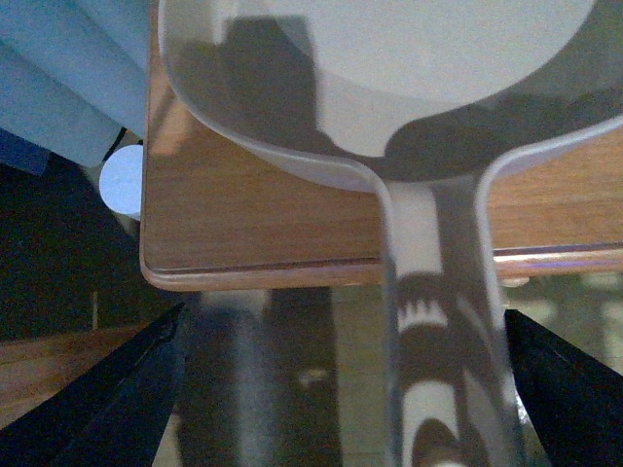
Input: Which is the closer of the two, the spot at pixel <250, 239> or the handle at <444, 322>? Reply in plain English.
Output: In the depth comparison of the spot at pixel <250, 239> and the handle at <444, 322>, the closer one is the handle at <444, 322>.
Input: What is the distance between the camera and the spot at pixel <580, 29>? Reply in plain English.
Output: The distance from the camera to the spot at pixel <580, 29> is 17.8 centimeters.
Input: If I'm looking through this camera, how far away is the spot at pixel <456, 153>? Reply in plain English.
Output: The z-distance from the camera to the spot at pixel <456, 153> is 17.7 centimeters.
